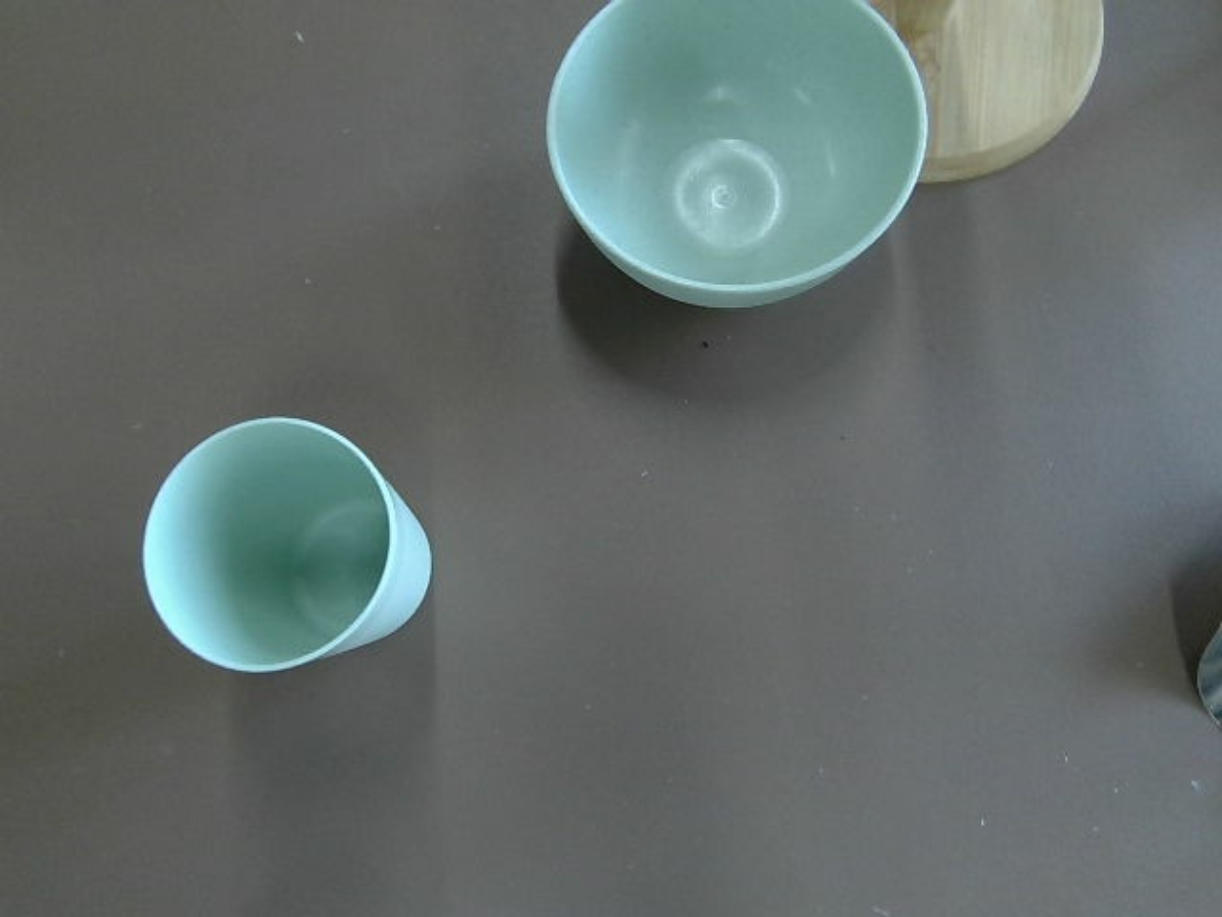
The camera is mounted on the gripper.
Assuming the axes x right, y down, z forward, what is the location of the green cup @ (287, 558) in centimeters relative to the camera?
(-12.5, 4.0, 33.9)
